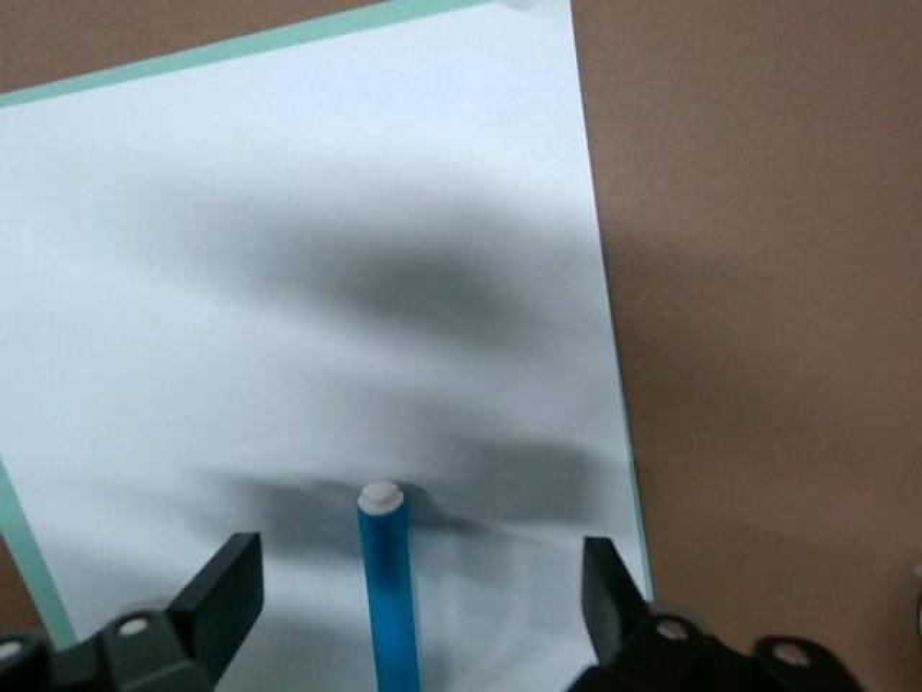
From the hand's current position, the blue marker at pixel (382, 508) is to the left.
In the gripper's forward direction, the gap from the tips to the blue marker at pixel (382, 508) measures two centimetres.
